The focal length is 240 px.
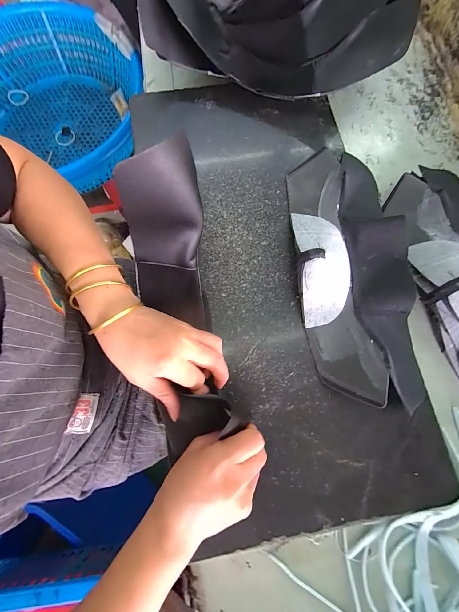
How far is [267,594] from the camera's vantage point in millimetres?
249

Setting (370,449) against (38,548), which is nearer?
(370,449)

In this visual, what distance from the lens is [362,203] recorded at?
336 mm

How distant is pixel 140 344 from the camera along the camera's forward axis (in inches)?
8.03

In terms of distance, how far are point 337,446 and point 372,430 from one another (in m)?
0.043

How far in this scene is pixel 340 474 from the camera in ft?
0.827

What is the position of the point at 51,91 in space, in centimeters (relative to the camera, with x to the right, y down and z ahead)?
(-54.7, -65.6, 75.3)

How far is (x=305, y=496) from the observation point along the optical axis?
0.805ft

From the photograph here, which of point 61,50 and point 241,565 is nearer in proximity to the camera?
point 241,565

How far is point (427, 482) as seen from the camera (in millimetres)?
250

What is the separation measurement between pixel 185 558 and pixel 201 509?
4.3 cm

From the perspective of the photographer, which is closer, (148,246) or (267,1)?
(148,246)

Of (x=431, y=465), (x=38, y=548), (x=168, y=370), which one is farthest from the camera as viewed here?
(x=38, y=548)

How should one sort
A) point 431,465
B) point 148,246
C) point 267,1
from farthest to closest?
point 267,1 → point 431,465 → point 148,246

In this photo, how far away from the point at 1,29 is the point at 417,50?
1.025m

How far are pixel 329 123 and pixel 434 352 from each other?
1.172 ft

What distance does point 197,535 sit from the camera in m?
0.192

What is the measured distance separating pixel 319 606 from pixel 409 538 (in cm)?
11.9

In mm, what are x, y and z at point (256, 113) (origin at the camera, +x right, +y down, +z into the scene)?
(40, -285, 368)

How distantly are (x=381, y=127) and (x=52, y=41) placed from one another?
0.943 meters

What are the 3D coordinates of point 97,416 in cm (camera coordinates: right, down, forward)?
(-17.1, 14.4, 30.7)

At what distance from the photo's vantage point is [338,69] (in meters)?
0.324

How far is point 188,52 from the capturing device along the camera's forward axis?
353mm
